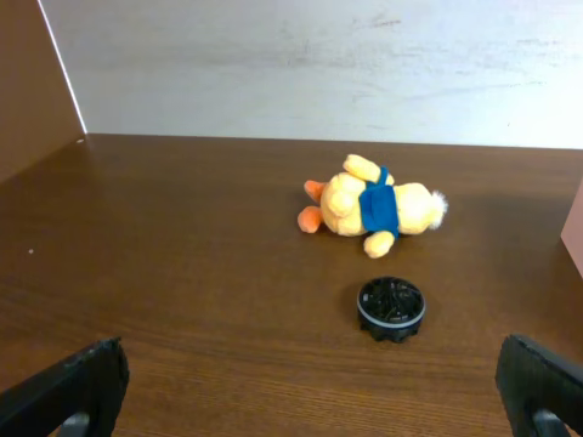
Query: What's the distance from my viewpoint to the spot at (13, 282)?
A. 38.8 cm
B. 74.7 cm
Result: A
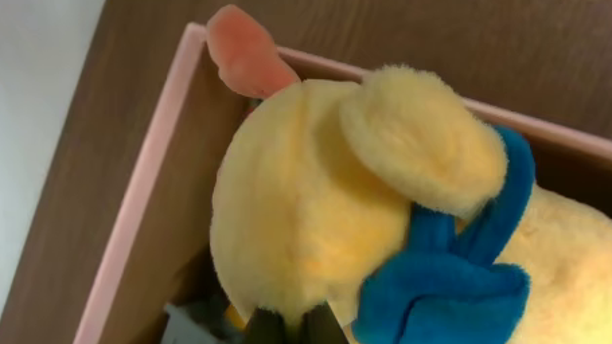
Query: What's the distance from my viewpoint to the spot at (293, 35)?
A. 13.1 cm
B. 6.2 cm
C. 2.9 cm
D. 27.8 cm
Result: D
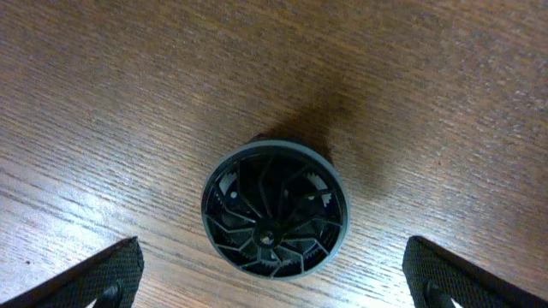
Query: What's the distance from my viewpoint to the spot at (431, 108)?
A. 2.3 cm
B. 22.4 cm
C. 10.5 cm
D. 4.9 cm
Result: C
